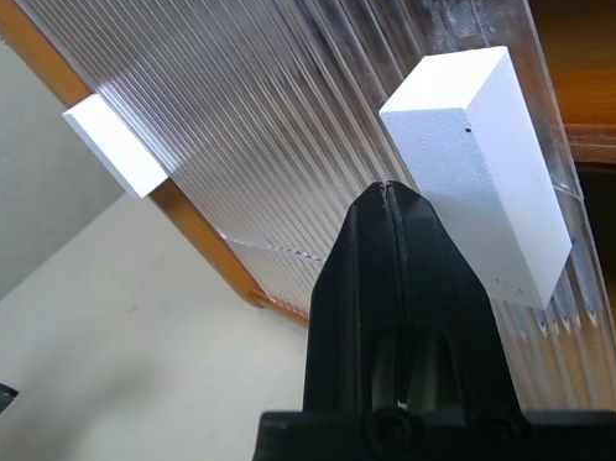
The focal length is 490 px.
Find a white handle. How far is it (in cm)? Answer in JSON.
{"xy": [476, 171], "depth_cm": 8.4}
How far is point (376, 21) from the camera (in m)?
0.10
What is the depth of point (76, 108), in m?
0.20
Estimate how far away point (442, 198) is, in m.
0.09
